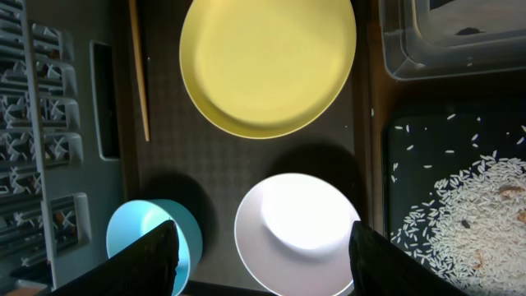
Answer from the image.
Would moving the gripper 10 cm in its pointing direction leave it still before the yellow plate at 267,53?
yes

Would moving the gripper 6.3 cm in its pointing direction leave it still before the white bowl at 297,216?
yes

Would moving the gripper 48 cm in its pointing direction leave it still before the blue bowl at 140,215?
no

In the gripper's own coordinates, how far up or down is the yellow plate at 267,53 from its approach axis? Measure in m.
up 0.044

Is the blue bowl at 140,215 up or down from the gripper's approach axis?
down

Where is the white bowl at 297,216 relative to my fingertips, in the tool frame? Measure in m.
right 0.038; down 0.114; forward 0.156

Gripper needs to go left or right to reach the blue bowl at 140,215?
left

